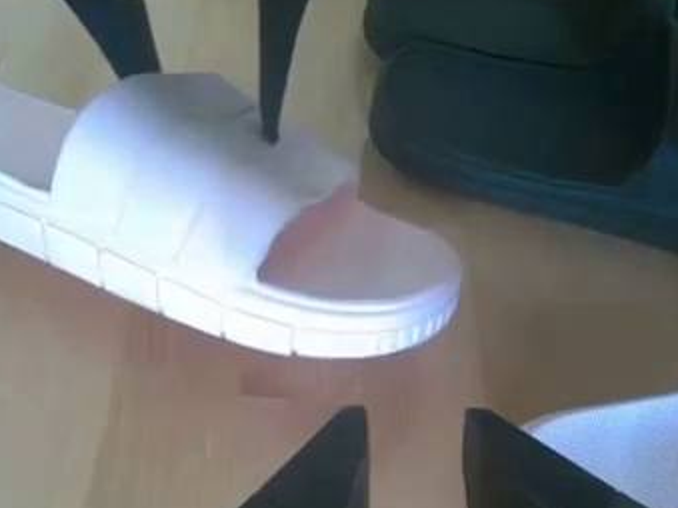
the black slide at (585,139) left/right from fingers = right 3.8in
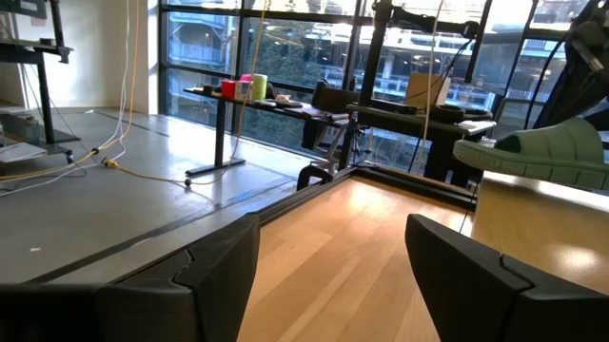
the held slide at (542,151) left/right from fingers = right 11.0in
